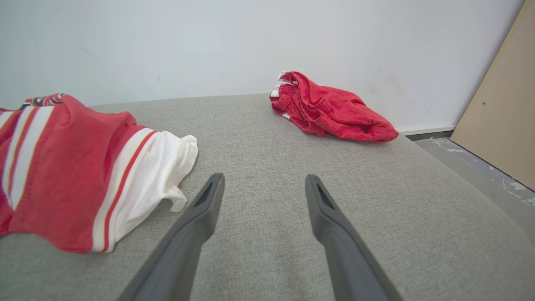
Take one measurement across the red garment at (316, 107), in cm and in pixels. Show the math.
Actual size ≈ 20.8 cm
Opposite edges: (272, 91), (395, 137)
Apparent size = sqrt((395 - 272)^2 + (137 - 91)^2) = 131 px
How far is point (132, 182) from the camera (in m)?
0.176
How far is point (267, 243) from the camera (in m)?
0.171
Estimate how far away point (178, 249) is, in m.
0.065
